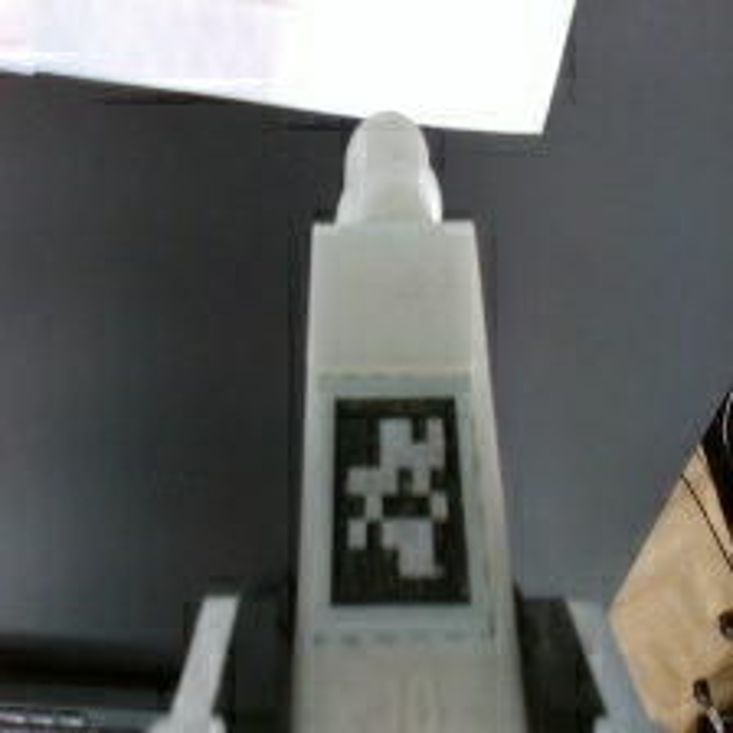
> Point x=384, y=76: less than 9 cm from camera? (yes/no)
No.
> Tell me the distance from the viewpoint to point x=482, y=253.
24.3 cm.
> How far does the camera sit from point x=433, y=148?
21.8 cm.
